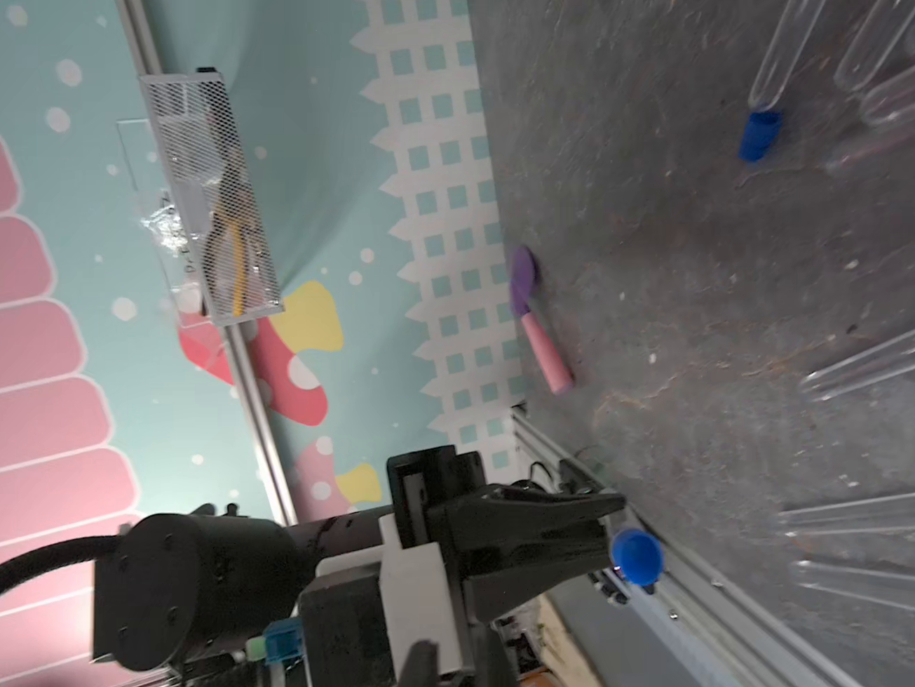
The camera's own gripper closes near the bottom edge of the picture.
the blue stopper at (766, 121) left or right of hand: right
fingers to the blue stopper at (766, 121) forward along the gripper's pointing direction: 21.1 centimeters
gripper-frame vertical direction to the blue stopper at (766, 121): up
